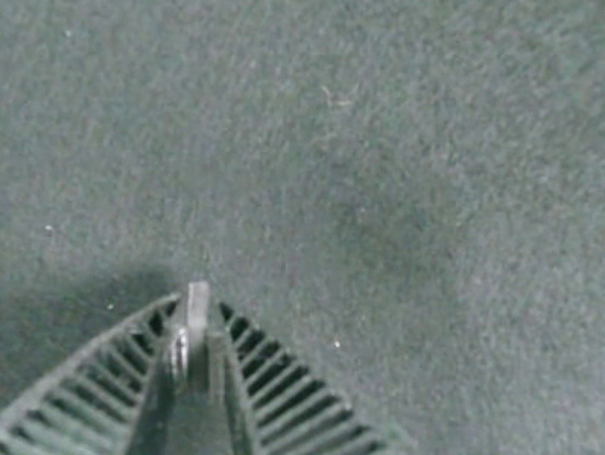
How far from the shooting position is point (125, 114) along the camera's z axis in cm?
13.9

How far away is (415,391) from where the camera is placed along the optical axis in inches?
5.12

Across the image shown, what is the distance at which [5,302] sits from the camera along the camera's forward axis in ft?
0.46

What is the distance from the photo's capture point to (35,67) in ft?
0.47

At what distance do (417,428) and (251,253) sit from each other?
0.04 m

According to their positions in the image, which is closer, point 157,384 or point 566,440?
point 157,384

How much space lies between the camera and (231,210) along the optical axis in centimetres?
13.6

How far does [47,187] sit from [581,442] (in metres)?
0.11

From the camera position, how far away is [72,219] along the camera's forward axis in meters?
0.14

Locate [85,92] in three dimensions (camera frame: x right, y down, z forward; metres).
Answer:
(-0.045, -0.028, 0.140)

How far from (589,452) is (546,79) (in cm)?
6.8

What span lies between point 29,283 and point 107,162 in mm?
30

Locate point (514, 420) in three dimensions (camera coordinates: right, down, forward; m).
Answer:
(0.038, 0.035, 0.128)

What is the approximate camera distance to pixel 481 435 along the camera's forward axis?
12.8cm

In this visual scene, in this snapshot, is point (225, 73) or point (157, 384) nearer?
point (157, 384)

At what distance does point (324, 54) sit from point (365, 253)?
40 millimetres

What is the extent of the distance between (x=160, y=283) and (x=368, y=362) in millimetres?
44

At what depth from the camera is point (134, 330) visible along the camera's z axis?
113 mm

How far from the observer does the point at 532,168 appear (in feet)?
0.42

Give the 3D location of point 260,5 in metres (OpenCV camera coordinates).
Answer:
(-0.008, -0.044, 0.137)

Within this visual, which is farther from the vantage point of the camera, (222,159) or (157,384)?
(222,159)
